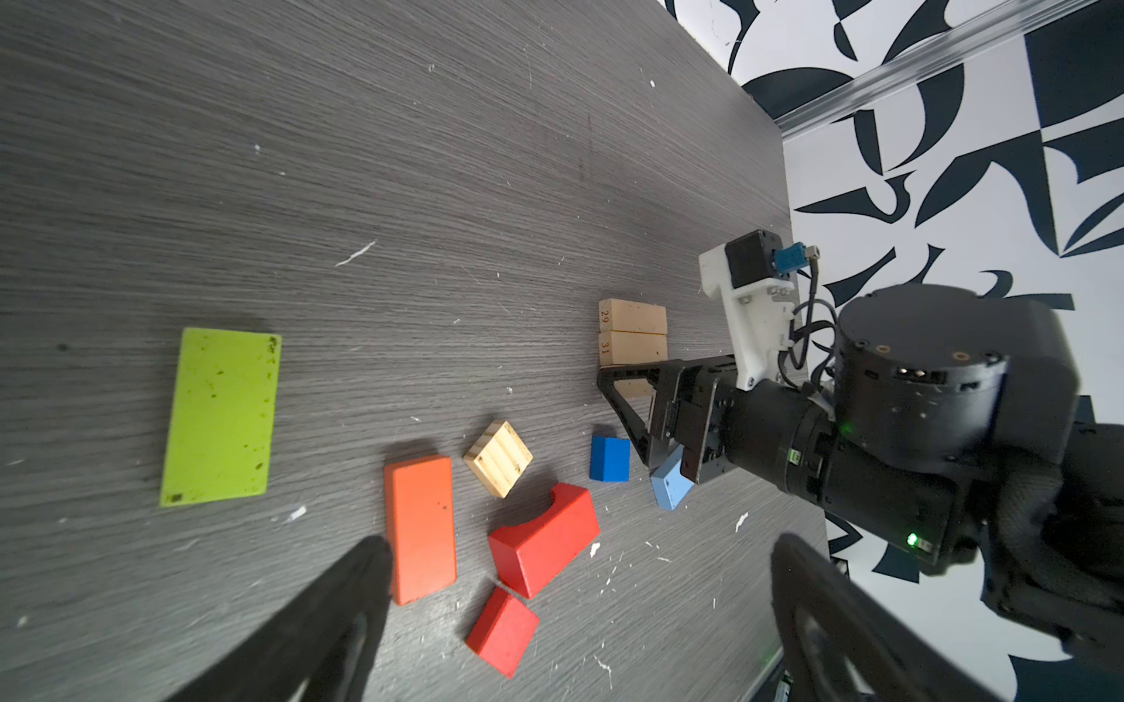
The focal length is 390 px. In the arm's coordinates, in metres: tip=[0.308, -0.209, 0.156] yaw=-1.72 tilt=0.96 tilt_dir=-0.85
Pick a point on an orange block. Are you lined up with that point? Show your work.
Orange block: at (419, 481)
Going straight down, the gripper lands at: (383, 495)
Gap right in the image ≈ 0.014 m
Gap up in the image ≈ 0.006 m
Image right, in the arm's axes = (cos(yaw), sin(yaw)) = (cos(-1.72), sin(-1.72)) = (-0.149, -0.989)
Image up, in the arm's axes = (-sin(yaw), cos(yaw)) = (0.989, -0.149)
Move = gap right × image right + gap up × image up = 0.014 × (-0.149, -0.989) + 0.006 × (0.989, -0.149) = (0.004, -0.015) m
New position = tip + move = (0.308, -0.209) + (0.004, -0.015) = (0.312, -0.224) m
Length of the move = √(0.004² + (-0.015)²) = 0.016 m
Lined up (within 0.02 m)? 0.016 < 0.02, so yes
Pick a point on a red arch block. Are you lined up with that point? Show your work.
Red arch block: at (536, 547)
Going straight down, the gripper lands at: (383, 495)
Gap right in the image ≈ 0.078 m
Gap up in the image ≈ -0.032 m
Image right, in the arm's axes = (cos(yaw), sin(yaw)) = (cos(-1.72), sin(-1.72)) = (-0.149, -0.989)
Image up, in the arm's axes = (-sin(yaw), cos(yaw)) = (0.989, -0.149)
Move = gap right × image right + gap up × image up = 0.078 × (-0.149, -0.989) + (-0.032) × (0.989, -0.149) = (-0.043, -0.072) m
New position = tip + move = (0.308, -0.209) + (-0.043, -0.072) = (0.265, -0.281) m
Length of the move = √((-0.043)² + (-0.072)²) = 0.084 m
Lined up (within 0.02 m)? 0.084 ≥ 0.02, so no
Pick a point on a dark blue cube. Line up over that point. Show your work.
Dark blue cube: at (610, 459)
Going straight down, the gripper lands at: (383, 495)
Gap right in the image ≈ 0.156 m
Gap up in the image ≈ 0.008 m
Image right, in the arm's axes = (cos(yaw), sin(yaw)) = (cos(-1.72), sin(-1.72)) = (-0.149, -0.989)
Image up, in the arm's axes = (-sin(yaw), cos(yaw)) = (0.989, -0.149)
Move = gap right × image right + gap up × image up = 0.156 × (-0.149, -0.989) + 0.008 × (0.989, -0.149) = (-0.015, -0.155) m
New position = tip + move = (0.308, -0.209) + (-0.015, -0.155) = (0.293, -0.364) m
Length of the move = √((-0.015)² + (-0.155)²) = 0.156 m
Lined up before the move (within 0.02 m)? 0.156 ≥ 0.02, so no
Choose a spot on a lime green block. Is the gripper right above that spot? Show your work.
Lime green block: at (220, 432)
Going straight down, the gripper lands at: (383, 495)
Gap right in the image ≈ -0.064 m
Gap up in the image ≈ 0.029 m
Image right, in the arm's axes = (cos(yaw), sin(yaw)) = (cos(-1.72), sin(-1.72)) = (-0.149, -0.989)
Image up, in the arm's axes = (-sin(yaw), cos(yaw)) = (0.989, -0.149)
Move = gap right × image right + gap up × image up = -0.064 × (-0.149, -0.989) + 0.029 × (0.989, -0.149) = (0.038, 0.059) m
New position = tip + move = (0.308, -0.209) + (0.038, 0.059) = (0.346, -0.150) m
Length of the move = √(0.038² + 0.059²) = 0.070 m
Lined up (within 0.02 m)? 0.070 ≥ 0.02, so no
